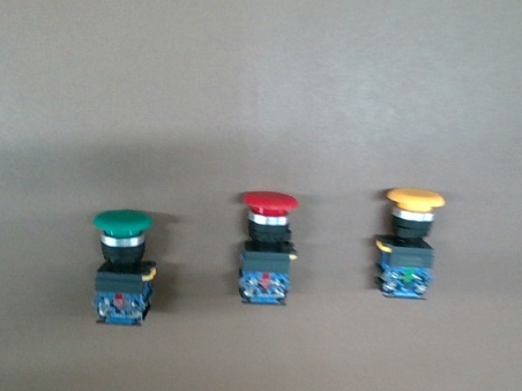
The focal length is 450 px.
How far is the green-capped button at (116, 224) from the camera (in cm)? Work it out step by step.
Real size ≈ 3.7 cm
Opposite edges: (95, 224), (151, 224)
Size in pixels = 151 - 95 = 56 px
Depth = focal length × real size / size in pixels = 450 × 3.7 / 56 = 29.7 cm
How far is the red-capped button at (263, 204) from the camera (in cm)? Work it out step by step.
Real size ≈ 3.6 cm
Opposite edges: (245, 204), (297, 204)
Size in pixels = 297 - 245 = 52 px
Depth = focal length × real size / size in pixels = 450 × 3.6 / 52 = 31.2 cm
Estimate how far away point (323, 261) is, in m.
0.347
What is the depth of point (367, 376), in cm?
37.7
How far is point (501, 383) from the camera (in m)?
0.389
